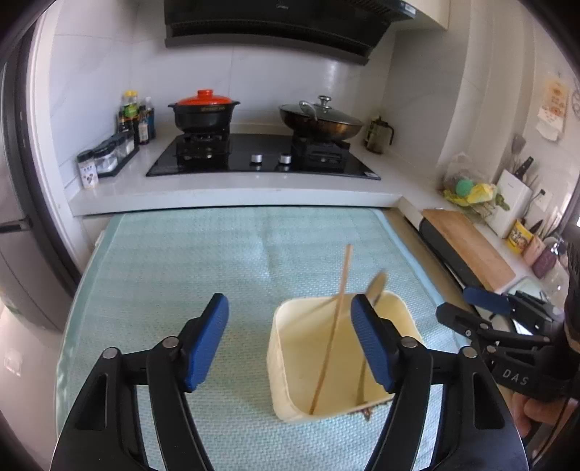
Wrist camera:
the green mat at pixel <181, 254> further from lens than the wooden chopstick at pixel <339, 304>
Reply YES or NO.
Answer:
YES.
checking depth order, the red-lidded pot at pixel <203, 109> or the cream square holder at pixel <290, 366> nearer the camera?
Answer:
cream square holder
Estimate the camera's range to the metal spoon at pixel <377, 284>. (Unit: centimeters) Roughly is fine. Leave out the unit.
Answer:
25
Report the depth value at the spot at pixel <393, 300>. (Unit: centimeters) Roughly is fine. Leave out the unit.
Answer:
25
